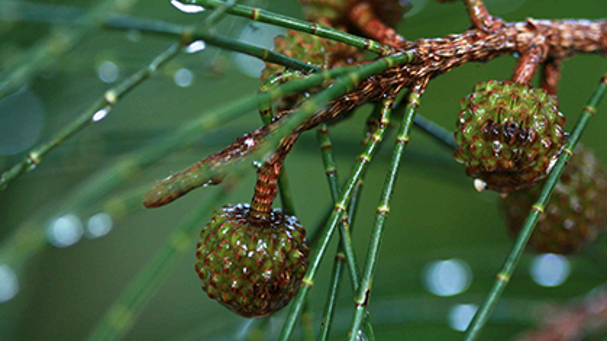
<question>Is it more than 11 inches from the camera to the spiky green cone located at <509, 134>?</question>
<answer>no</answer>
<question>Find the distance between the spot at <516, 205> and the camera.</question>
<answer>15.1 centimetres</answer>
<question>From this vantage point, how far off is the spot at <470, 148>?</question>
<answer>13.9 centimetres</answer>
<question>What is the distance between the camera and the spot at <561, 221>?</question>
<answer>15.0 centimetres</answer>
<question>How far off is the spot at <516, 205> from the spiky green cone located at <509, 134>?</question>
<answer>1.8 centimetres</answer>
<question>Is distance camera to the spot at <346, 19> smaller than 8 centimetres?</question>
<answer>no</answer>
